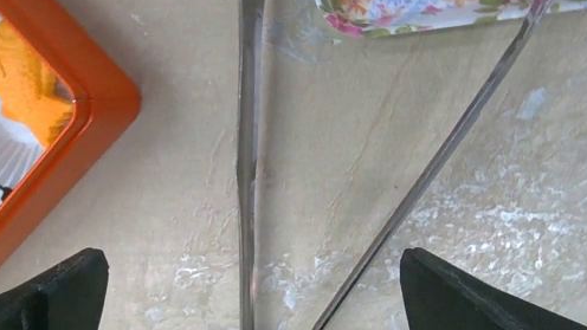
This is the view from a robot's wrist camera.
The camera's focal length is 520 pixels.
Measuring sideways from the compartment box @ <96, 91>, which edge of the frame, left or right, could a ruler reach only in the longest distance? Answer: right
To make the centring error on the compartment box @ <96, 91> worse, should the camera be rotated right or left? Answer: right
